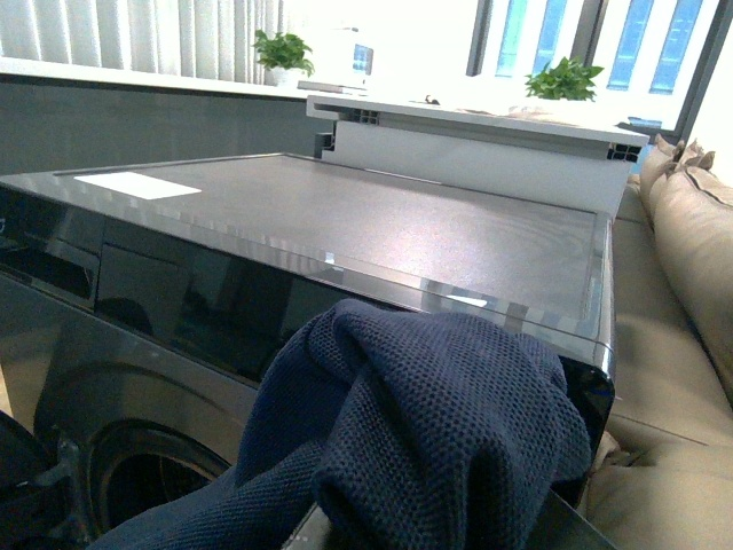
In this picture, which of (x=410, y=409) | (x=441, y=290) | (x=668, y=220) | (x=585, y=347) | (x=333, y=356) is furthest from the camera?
(x=668, y=220)

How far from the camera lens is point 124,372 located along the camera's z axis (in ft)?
1.40

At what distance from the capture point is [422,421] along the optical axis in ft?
0.20

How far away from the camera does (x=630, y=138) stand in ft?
2.21

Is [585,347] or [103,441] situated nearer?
[585,347]

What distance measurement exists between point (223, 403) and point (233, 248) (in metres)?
0.13

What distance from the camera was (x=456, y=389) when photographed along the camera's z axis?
0.210 feet

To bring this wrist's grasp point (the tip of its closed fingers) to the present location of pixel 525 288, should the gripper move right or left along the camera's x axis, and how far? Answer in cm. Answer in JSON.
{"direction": "right", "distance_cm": 11.5}

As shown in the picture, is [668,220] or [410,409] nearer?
[410,409]

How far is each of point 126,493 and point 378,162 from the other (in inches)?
26.10

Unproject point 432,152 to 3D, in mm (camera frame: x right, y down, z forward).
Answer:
(118, -231, 827)

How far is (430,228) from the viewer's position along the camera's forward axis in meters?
0.50

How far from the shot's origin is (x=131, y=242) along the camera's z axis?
388 millimetres

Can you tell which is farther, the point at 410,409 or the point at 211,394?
the point at 211,394

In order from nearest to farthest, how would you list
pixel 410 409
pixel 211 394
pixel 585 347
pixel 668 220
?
1. pixel 410 409
2. pixel 585 347
3. pixel 211 394
4. pixel 668 220

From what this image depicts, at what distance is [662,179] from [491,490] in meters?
1.39

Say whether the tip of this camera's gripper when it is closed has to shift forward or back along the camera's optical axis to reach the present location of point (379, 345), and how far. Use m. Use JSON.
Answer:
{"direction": "back", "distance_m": 0.030}

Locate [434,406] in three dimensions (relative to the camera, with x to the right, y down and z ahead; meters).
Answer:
(0.009, 0.017, 0.062)

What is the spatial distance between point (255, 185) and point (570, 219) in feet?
1.43

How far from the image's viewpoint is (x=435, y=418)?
2.41 inches

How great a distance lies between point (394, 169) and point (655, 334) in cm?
51.9

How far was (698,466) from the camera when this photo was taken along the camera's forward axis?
0.40 meters

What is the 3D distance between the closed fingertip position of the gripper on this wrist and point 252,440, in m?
0.04

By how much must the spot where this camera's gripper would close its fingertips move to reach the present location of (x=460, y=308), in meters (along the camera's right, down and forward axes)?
(0.053, -0.004, 0.194)

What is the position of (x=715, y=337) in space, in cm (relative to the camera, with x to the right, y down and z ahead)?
(47.9, 7.9, 62.2)

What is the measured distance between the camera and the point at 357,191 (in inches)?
25.57

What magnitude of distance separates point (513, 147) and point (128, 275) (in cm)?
62.3
